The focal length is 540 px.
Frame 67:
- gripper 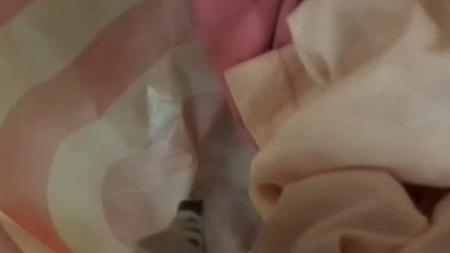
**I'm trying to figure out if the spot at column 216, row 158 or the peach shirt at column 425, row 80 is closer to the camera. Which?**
The peach shirt at column 425, row 80.

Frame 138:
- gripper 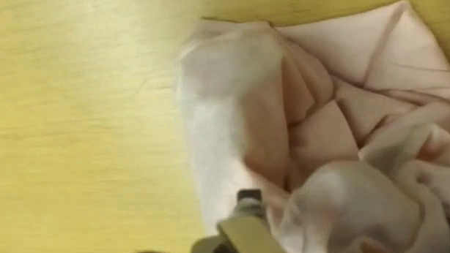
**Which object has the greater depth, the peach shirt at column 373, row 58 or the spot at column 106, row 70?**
The spot at column 106, row 70.

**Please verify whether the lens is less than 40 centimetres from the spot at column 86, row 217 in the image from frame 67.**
Yes.

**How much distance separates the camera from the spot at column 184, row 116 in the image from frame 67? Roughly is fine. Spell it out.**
Twenty centimetres.

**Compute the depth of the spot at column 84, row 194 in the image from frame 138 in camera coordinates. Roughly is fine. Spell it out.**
Forty-two centimetres.

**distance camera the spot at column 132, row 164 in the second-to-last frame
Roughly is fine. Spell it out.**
Twenty-one centimetres.

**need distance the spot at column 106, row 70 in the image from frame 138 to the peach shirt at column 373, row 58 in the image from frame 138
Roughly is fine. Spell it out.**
Seventeen centimetres.

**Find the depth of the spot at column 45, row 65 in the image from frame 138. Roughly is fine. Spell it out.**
Thirty-six centimetres.

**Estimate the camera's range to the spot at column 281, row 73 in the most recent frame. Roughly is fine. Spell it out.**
Twenty-six centimetres.

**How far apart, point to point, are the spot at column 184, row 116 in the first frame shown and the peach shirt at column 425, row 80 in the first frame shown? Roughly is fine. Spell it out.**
Ten centimetres.

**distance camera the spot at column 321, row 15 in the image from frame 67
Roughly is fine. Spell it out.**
Fourteen centimetres.

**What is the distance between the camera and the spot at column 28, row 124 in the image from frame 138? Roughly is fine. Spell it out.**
Thirty-nine centimetres.

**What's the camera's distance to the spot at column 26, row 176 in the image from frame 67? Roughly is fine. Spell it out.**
Twenty-one centimetres.

